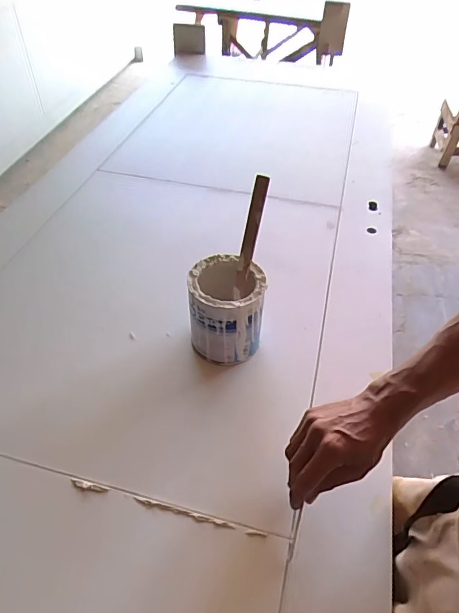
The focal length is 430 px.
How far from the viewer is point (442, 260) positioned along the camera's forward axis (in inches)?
83.50

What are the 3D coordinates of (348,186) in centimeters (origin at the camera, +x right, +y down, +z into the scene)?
(28.8, -29.2, 103.4)

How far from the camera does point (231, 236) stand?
111.0 centimetres

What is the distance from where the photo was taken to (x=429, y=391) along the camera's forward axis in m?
0.46

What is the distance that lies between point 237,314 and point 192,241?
57.2 centimetres

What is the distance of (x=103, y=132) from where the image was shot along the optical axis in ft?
4.34

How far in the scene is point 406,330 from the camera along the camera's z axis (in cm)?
183.0

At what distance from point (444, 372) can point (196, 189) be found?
0.73m

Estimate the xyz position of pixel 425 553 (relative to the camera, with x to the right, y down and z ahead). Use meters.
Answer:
(0.186, 0.234, 0.404)

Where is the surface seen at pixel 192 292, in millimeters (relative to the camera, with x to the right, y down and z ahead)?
(-50, -19, 580)

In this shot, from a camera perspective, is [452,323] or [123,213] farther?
[123,213]

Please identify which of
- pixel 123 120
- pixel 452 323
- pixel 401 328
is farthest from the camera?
pixel 401 328

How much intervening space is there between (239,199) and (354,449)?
0.71m

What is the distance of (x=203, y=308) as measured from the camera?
576mm

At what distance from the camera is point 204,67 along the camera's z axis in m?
1.46

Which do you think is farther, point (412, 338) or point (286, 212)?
point (412, 338)

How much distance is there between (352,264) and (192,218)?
0.42 m

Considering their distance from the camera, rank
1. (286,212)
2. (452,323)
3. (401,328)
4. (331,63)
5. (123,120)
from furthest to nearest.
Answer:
1. (331,63)
2. (401,328)
3. (123,120)
4. (286,212)
5. (452,323)

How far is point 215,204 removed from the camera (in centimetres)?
103.9

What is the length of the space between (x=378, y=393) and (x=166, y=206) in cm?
73.3

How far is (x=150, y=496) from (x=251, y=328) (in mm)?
255

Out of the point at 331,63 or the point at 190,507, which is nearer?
the point at 190,507

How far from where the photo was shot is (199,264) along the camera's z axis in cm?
61.9
